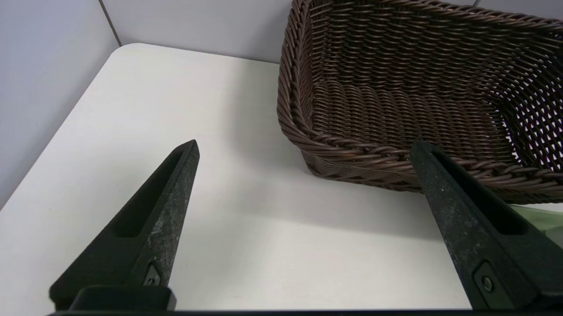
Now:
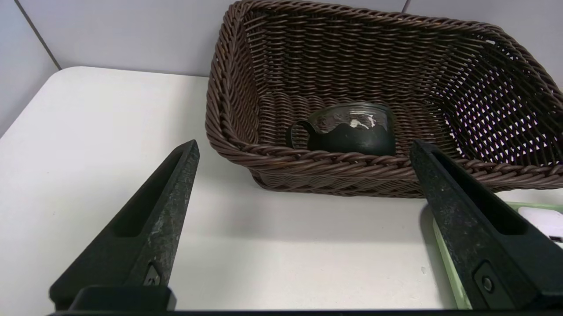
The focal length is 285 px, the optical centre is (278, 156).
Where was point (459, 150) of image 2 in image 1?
[515, 154]
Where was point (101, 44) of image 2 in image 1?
[164, 21]
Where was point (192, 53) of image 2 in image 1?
[250, 36]
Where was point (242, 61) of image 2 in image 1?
[305, 48]
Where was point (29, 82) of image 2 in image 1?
[97, 55]
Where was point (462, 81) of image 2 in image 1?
[529, 83]
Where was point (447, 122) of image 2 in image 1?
[504, 124]
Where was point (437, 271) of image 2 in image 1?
hidden
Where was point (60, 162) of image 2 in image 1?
[126, 133]
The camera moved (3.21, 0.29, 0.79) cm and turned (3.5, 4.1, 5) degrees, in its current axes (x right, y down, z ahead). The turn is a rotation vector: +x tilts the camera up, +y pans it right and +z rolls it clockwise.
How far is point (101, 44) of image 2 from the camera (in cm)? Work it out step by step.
Same point in image 1: (164, 21)
Lens distortion: small
With the camera's turn undone = (164, 21) rotated by (-3.5, -4.1, -5) degrees = (132, 49)
Parallax in x = 132 - 101 = 31 px
Pixels from centre = 132 - 278 = -146 px
Depth = (focal length * move right - pixels from centre * move ahead) / parallax = (285 * 3.21 - (-146) * 0.79) / 31 = (914.85 - (-115.34)) / 31 = 1030.19 / 31 = 33.2 cm
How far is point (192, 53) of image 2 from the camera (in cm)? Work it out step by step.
Same point in image 1: (250, 36)
Lens distortion: small
With the camera's turn undone = (250, 36) rotated by (-3.5, -4.1, -5) degrees = (221, 59)
Parallax in x = 221 - 192 = 29 px
Pixels from centre = 221 - 278 = -57 px
Depth = (focal length * move right - pixels from centre * move ahead) / parallax = (285 * 3.21 - (-57) * 0.79) / 29 = (914.85 - (-45.03)) / 29 = 959.88 / 29 = 33.1 cm
